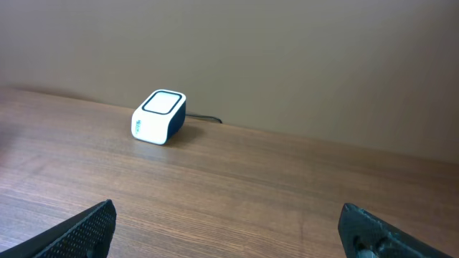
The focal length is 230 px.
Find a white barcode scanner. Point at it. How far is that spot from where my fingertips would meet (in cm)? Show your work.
Where the fingertips would meet: pixel (226, 213), depth ≈ 9.5 cm
White barcode scanner: pixel (158, 115), depth ≈ 49.7 cm
Ahead = object depth - fingertip depth = 49.7 - 9.5 = 40.2 cm
Right of the fingertips ≈ -14.6 cm
Down from the fingertips ≈ -6.1 cm
Distance = sqrt(ahead^2 + right^2 + down^2) = sqrt(40.2^2 + (-14.6)^2 + (-6.1)^2) = 43.2 cm
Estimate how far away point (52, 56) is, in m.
0.671
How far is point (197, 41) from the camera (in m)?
0.576
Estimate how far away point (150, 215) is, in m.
0.328
